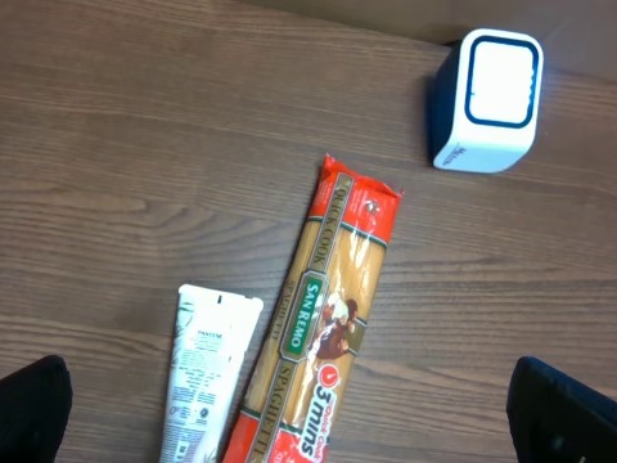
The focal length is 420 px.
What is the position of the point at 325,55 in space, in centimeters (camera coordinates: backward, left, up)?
(-47.9, -1.9, 20.1)

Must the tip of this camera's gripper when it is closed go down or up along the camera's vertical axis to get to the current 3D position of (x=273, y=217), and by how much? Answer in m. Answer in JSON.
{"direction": "up", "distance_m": 0.047}

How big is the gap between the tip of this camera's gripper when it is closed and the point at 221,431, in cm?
28.1

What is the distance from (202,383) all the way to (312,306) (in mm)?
111

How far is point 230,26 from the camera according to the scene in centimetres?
46.5

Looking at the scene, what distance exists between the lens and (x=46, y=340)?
0.347 meters

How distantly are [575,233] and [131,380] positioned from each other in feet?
1.601

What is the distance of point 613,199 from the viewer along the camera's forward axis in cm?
50.7

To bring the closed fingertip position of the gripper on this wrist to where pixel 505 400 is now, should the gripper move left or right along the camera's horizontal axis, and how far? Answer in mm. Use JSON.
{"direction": "right", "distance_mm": 48}

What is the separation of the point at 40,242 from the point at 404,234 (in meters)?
0.352

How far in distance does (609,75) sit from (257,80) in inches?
17.58

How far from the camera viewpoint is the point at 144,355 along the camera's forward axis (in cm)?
35.9

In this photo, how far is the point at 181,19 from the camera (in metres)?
0.455

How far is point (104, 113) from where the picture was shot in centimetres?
41.0

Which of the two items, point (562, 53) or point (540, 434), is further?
point (562, 53)

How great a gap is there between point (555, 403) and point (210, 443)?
1.022 feet

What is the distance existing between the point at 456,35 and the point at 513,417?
0.511 m

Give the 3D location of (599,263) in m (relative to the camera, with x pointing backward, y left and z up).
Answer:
(-0.479, -0.323, -0.035)

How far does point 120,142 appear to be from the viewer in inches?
15.97

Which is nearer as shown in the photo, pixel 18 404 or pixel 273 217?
pixel 18 404

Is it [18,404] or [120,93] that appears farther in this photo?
[120,93]

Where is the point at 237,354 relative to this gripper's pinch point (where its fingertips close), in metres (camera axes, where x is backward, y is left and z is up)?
(-0.261, 0.055, -0.072)

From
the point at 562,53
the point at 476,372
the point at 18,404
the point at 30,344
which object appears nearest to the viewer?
the point at 18,404

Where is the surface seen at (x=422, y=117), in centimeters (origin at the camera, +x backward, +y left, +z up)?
(-48.3, -12.9, 12.9)

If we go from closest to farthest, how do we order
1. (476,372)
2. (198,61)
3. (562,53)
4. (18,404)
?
(18,404) → (476,372) → (198,61) → (562,53)

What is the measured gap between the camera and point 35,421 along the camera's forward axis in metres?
0.079

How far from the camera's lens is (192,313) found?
1.185 feet
